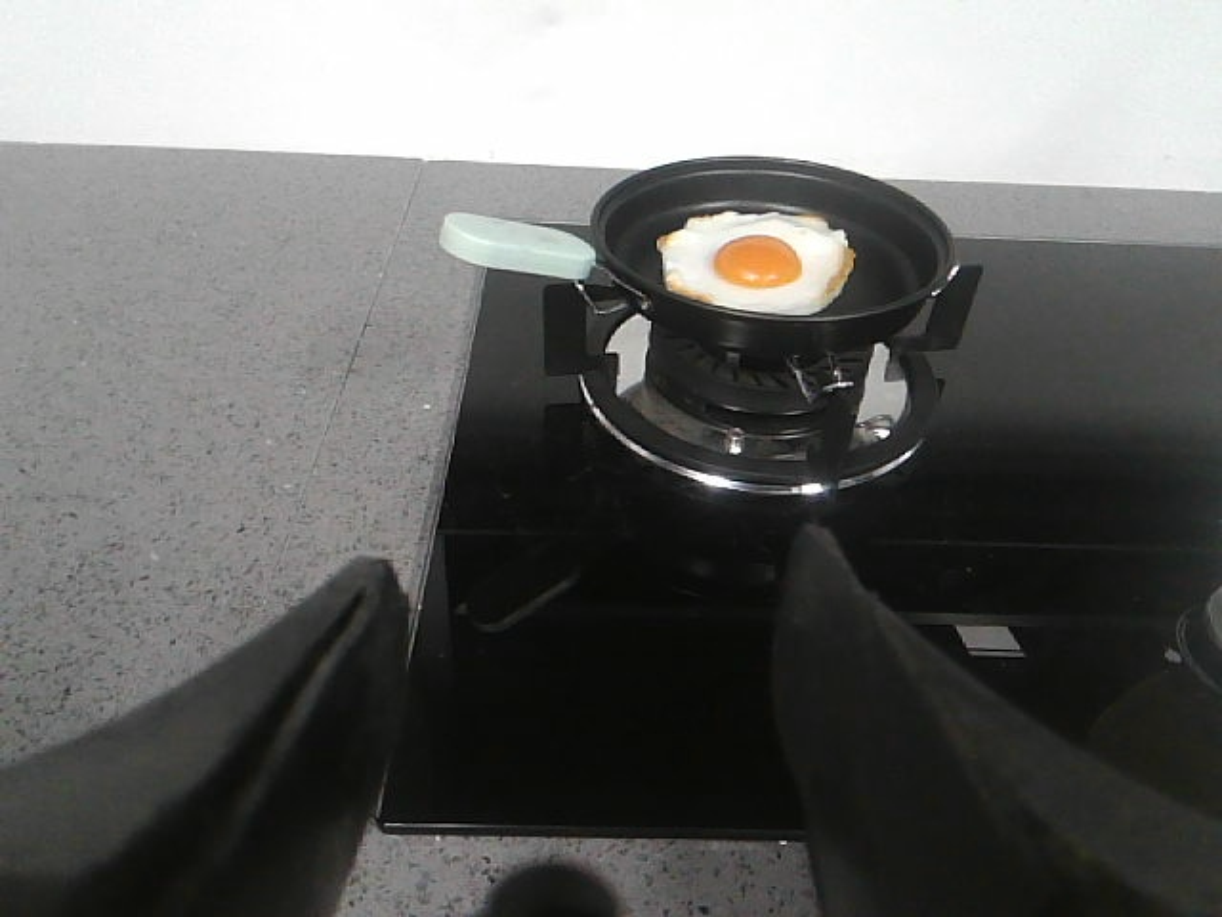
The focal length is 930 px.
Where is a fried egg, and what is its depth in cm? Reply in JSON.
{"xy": [757, 262], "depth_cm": 42.8}
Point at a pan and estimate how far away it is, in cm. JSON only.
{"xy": [902, 243], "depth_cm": 44.8}
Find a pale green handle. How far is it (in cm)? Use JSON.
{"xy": [482, 239], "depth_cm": 35.4}
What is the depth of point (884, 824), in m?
0.091
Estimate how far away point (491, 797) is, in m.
0.301
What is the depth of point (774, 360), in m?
0.407
